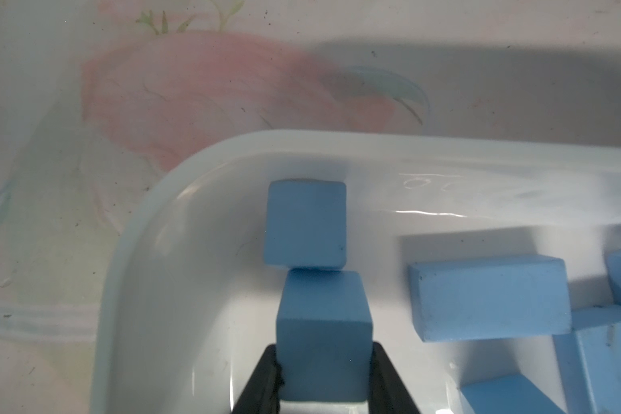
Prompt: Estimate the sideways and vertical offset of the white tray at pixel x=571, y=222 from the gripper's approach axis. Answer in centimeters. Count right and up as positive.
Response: (11.0, 2.3)

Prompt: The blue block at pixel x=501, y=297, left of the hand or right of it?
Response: right

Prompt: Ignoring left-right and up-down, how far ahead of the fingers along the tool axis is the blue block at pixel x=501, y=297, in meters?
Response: 0.019

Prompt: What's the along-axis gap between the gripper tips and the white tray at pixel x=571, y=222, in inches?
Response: 1.5

